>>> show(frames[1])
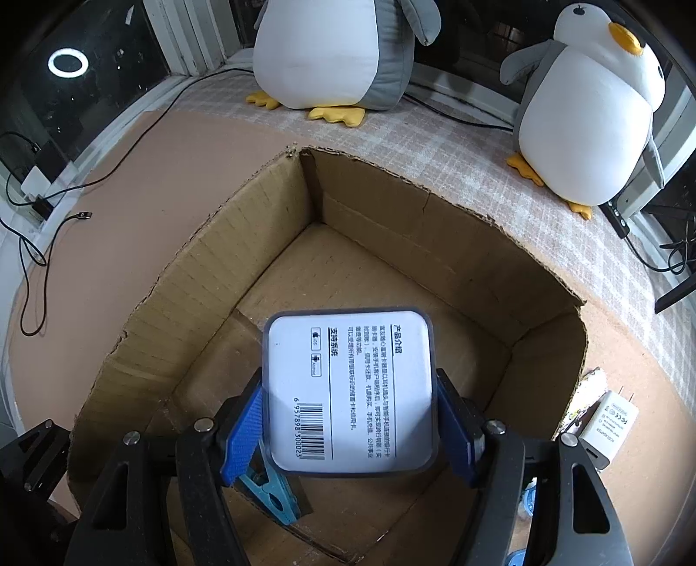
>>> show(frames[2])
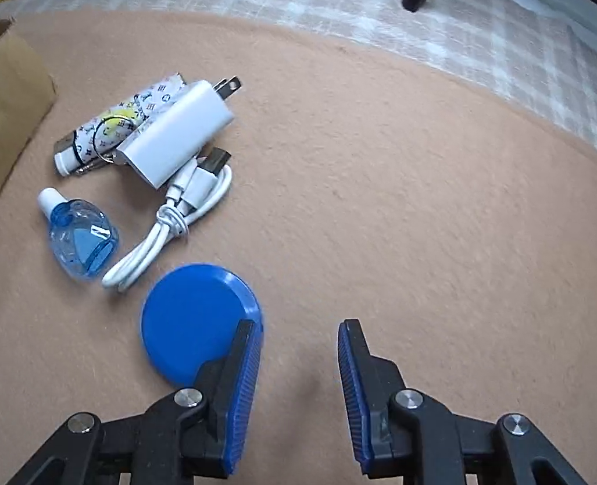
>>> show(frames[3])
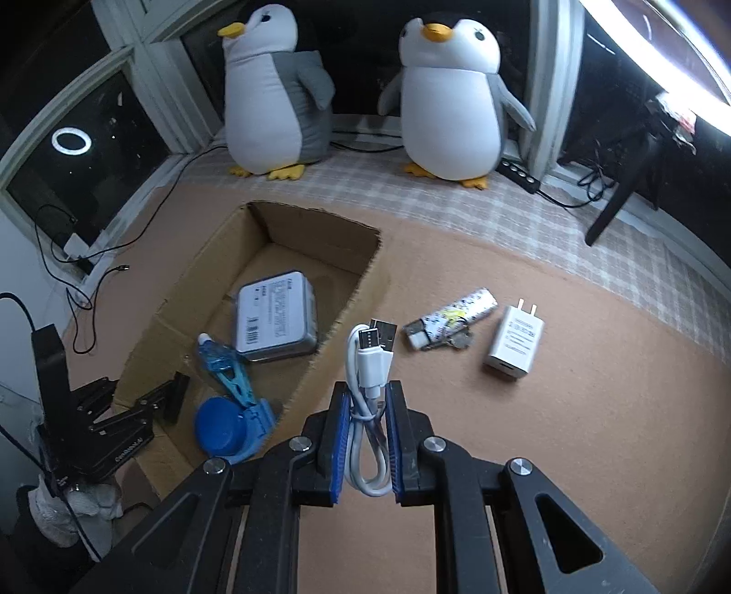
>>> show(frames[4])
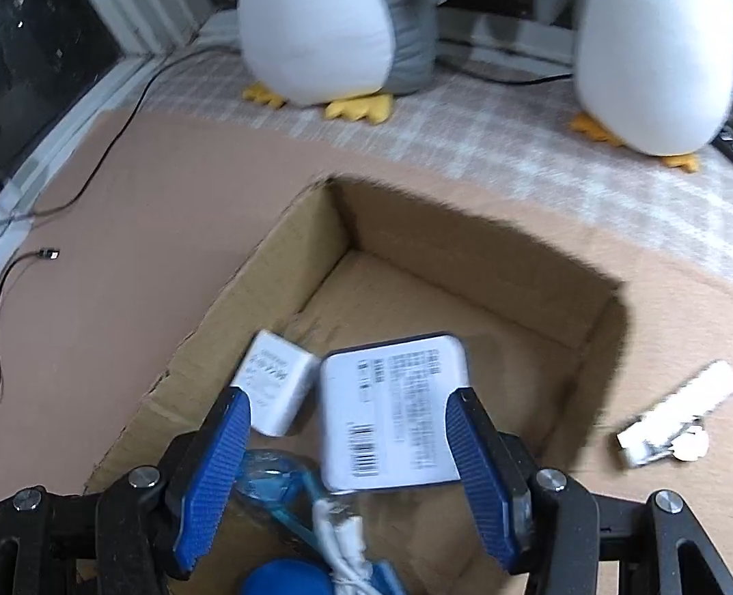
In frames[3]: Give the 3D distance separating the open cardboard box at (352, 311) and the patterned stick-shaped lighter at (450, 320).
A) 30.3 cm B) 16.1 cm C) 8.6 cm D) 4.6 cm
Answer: C
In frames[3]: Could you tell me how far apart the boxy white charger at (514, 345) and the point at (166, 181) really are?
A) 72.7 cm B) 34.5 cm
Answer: A
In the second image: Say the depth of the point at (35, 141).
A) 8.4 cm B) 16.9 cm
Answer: B
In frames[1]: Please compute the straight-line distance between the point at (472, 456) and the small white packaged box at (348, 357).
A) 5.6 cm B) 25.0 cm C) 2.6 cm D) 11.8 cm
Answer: A
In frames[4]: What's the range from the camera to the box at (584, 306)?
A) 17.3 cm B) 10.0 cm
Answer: A
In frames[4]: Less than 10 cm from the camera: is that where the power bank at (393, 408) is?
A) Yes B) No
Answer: B
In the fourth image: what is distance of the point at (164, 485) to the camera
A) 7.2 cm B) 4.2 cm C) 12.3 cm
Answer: A
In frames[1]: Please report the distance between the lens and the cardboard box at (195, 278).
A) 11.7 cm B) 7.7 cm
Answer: A
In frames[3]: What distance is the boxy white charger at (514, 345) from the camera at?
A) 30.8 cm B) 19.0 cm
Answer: B
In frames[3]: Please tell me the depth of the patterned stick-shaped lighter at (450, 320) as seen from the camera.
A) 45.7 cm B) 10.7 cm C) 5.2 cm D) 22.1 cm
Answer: D
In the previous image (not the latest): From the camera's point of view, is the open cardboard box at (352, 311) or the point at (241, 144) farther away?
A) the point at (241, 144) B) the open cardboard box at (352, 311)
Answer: A
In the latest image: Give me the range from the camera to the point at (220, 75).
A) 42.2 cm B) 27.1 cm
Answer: A
